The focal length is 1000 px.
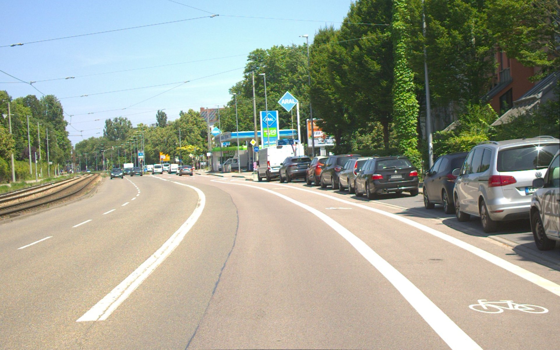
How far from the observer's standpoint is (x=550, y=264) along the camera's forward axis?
571 inches

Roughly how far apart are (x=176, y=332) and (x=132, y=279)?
410cm

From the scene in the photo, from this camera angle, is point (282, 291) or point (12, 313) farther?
point (282, 291)

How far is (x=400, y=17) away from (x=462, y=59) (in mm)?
11225

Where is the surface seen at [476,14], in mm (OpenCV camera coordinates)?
(7540, -5948, 38010)

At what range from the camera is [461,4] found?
128 ft

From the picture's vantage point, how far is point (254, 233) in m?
19.7

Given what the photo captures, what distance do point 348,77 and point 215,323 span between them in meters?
48.4

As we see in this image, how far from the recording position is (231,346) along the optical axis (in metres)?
8.25

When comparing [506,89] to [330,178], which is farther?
[330,178]

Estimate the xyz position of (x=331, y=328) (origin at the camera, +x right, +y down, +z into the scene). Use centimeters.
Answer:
(49, 144, 918)

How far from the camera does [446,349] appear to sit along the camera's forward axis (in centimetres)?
823

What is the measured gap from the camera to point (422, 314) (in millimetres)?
9926

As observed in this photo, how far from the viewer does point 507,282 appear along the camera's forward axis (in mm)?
12557

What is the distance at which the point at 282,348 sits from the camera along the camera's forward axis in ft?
27.0

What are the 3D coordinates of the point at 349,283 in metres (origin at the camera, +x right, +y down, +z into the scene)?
(0.87, 1.36, 12.26)

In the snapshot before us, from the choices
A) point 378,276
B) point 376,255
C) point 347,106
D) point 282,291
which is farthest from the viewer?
point 347,106

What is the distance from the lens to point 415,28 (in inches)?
1601

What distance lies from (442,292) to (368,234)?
7.73 metres

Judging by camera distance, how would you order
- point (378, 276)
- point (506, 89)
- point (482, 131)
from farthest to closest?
point (506, 89) > point (482, 131) > point (378, 276)

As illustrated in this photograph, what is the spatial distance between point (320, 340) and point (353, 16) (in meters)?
50.4

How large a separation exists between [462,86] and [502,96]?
545cm

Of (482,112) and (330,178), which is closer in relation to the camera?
(482,112)
